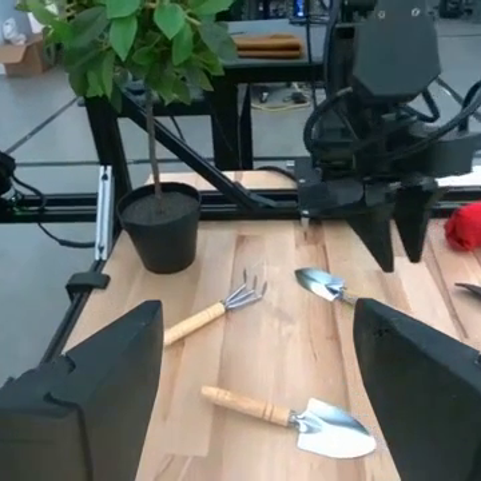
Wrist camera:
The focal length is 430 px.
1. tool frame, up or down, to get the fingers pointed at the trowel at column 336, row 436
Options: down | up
down
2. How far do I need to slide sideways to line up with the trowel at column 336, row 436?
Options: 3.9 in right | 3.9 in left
3.9 in right
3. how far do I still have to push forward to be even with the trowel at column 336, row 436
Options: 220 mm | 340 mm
220 mm
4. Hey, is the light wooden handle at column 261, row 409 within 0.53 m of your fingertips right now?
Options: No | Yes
Yes
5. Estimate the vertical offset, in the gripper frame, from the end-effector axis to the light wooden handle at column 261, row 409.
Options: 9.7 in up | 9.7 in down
9.7 in down
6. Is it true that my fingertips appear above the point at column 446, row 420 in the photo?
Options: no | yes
yes
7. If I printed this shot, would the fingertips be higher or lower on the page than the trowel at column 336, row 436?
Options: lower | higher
higher
